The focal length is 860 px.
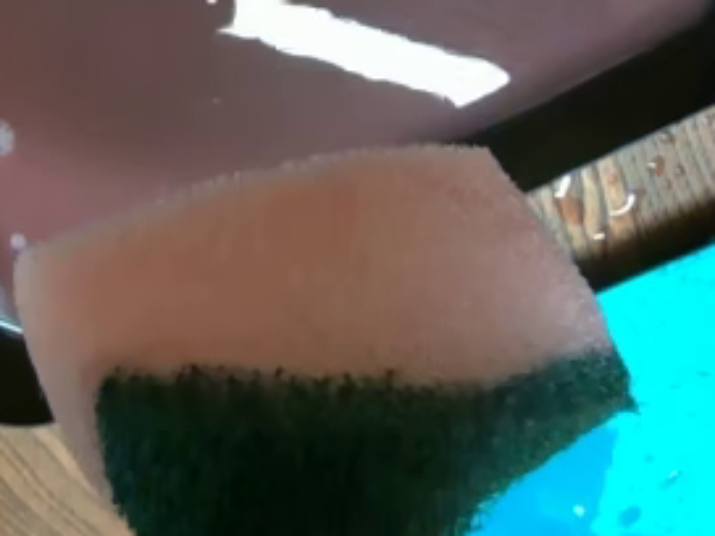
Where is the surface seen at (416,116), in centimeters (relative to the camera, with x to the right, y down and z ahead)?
(1.8, -4.7, 26.7)

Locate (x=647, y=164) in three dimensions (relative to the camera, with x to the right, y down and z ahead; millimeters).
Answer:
(98, -36, 298)

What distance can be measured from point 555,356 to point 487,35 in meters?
0.195

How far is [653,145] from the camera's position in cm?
29.5

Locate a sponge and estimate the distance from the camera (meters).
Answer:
(316,348), 0.072 meters

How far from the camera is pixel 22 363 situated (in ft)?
0.868

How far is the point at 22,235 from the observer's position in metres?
0.257

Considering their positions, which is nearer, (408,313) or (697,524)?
(408,313)

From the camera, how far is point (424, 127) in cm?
26.9

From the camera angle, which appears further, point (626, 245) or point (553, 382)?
point (626, 245)

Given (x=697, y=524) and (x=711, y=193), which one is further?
(x=697, y=524)

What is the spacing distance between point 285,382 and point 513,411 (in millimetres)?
22

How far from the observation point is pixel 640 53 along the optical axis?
27.1 cm

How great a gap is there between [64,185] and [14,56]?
0.041 meters

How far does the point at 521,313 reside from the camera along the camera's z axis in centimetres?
8.2

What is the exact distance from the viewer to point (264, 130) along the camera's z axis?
0.846ft

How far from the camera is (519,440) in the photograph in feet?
0.261

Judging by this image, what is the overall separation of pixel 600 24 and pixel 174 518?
23.6 centimetres
